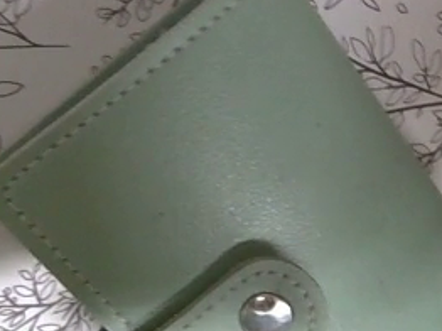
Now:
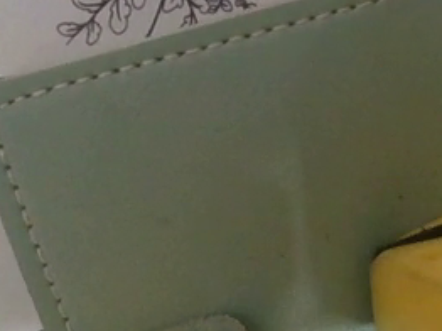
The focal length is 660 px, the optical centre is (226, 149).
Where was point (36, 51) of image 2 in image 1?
[78, 27]
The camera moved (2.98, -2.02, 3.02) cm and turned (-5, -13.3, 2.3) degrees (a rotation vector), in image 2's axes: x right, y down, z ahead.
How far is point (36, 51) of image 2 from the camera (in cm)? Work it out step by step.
Match in image 1: (78, 27)
Lens distortion: small
Corrected for the turn = (78, 27) rotated by (5, 13.3, -2.3) degrees = (226, -27)
Shift in x = 226 - 36 = 190 px
Pixels from centre = 226 - 226 = 0 px
Depth = (focal length * move right - pixels from centre * move ahead) / shift = (660 * 2.98 - 0 * 3.02) / 190 = (1966.8 - 0) / 190 = 1966.8 / 190 = 10.4 cm
